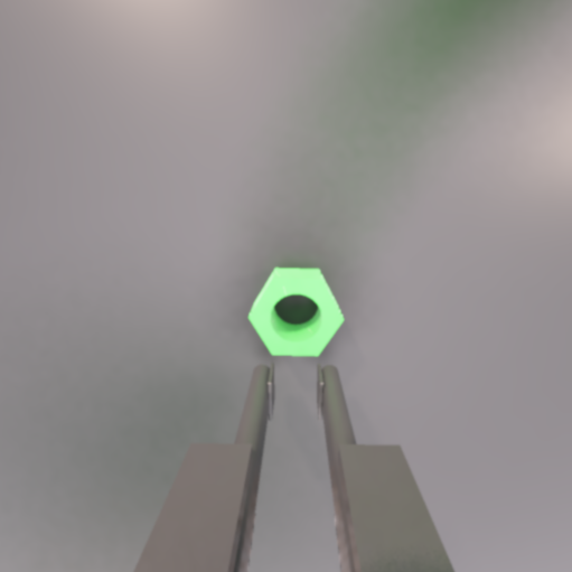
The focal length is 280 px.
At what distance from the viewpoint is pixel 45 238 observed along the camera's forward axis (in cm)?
14.7

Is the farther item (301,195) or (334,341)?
(334,341)

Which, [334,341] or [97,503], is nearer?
[334,341]

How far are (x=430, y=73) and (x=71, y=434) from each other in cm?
27.5

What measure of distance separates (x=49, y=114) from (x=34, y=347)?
121mm

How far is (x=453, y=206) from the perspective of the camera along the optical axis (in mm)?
135

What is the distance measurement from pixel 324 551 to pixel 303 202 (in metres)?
0.247

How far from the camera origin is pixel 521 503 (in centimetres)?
18.5

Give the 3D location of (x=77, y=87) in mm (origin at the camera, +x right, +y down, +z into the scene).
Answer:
(-89, -85, 129)

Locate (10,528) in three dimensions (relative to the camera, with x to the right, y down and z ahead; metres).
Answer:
(-0.197, 0.175, 0.206)

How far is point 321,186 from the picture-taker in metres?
0.135

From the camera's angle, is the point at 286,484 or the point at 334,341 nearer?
the point at 334,341

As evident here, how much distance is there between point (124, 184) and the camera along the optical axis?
13.9 cm

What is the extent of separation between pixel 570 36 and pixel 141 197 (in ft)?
0.645

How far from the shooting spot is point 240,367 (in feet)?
0.537

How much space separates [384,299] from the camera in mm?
149

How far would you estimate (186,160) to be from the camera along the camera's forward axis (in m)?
0.135
